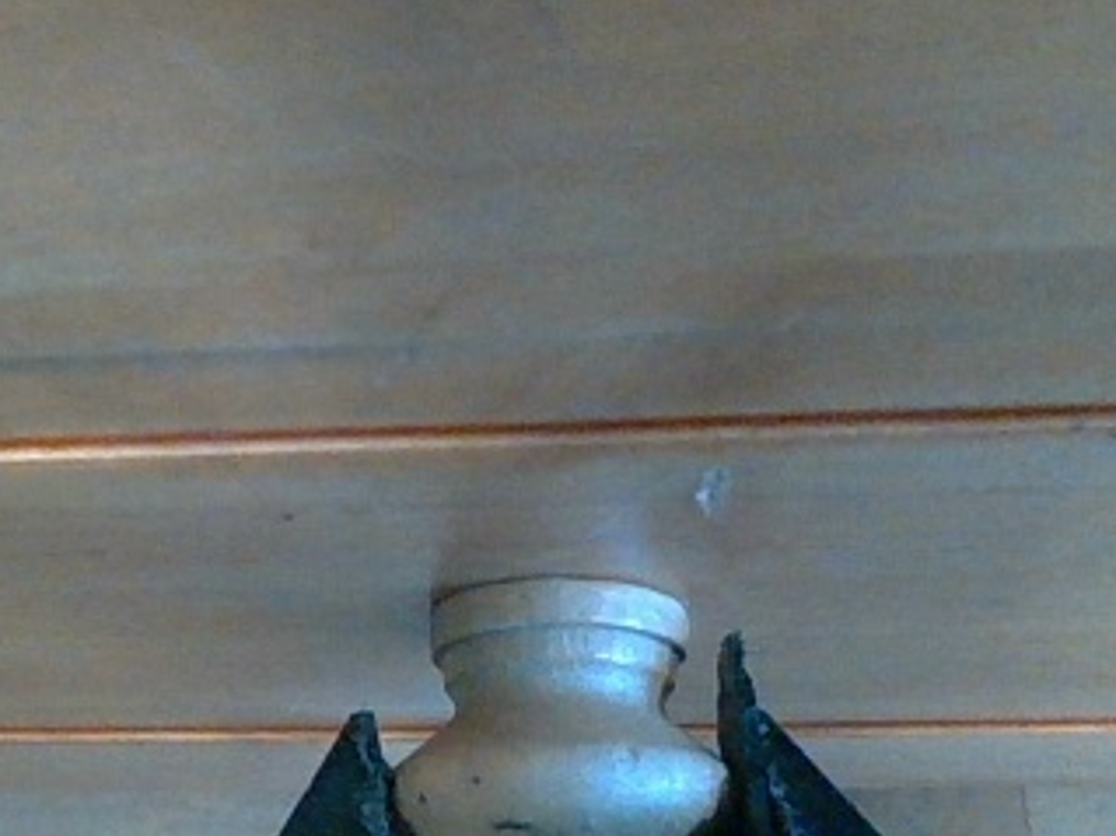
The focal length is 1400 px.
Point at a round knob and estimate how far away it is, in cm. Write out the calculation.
Position in the image: (561, 792)
Endpoints: (432, 739), (690, 739)
Size in pixels = 690 - 432 = 258 px
Actual size ≈ 1.6 cm
Distance from the camera = focal length × actual size / size in pixels = 1400 × 1.6 / 258 = 8.7 cm
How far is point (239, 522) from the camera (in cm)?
8.0
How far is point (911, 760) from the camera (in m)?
0.13
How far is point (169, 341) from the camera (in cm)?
6.3
